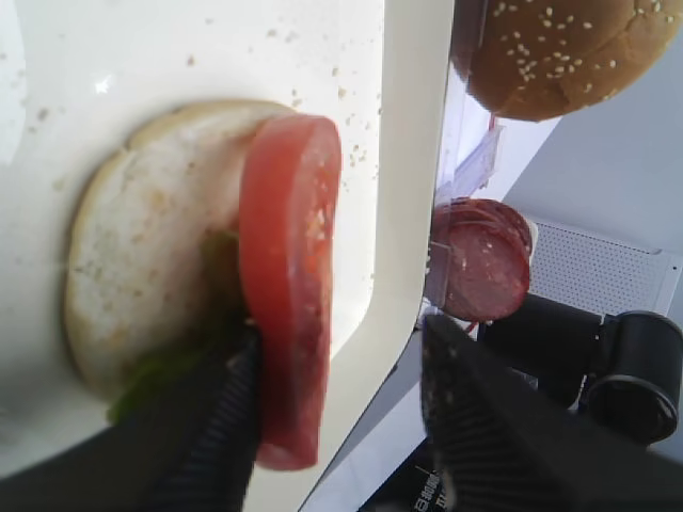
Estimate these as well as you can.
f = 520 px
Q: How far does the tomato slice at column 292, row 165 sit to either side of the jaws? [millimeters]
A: left 11 mm
